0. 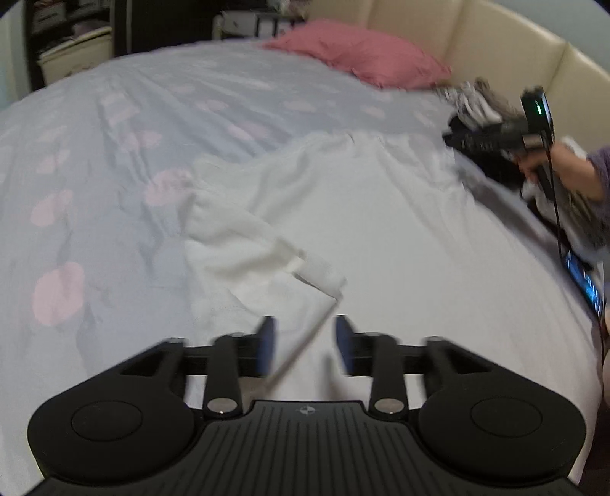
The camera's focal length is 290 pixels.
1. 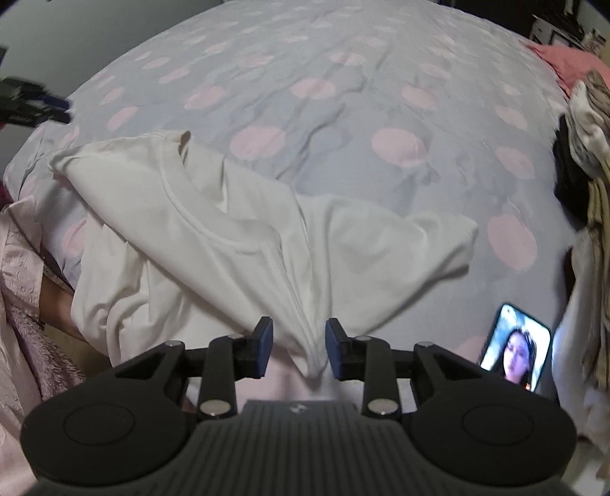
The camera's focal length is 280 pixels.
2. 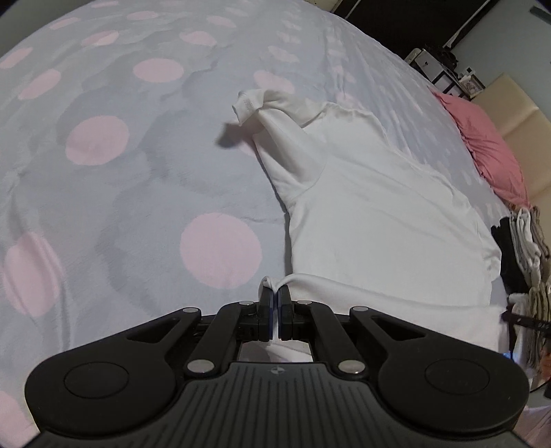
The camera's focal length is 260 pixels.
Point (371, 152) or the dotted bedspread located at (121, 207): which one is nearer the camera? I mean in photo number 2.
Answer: the dotted bedspread located at (121, 207)
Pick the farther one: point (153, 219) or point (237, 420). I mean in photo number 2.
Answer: point (153, 219)
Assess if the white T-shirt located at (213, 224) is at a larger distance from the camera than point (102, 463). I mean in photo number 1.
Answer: yes
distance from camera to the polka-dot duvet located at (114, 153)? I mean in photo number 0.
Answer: around 0.356 m
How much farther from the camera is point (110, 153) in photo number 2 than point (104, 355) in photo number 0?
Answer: 0.031 m
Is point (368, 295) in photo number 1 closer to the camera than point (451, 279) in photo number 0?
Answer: yes
